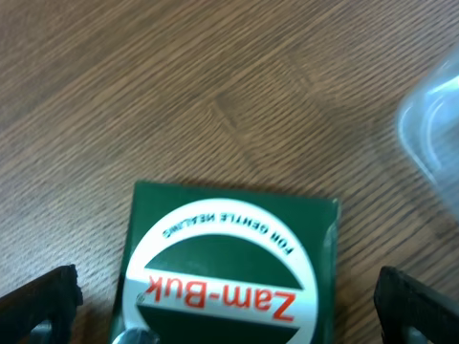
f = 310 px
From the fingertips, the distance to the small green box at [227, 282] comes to 0.5 centimeters.
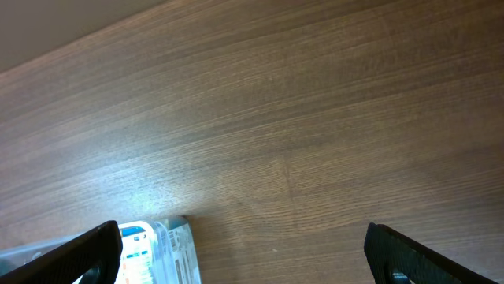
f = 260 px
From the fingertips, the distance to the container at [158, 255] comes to 21.7 centimeters.
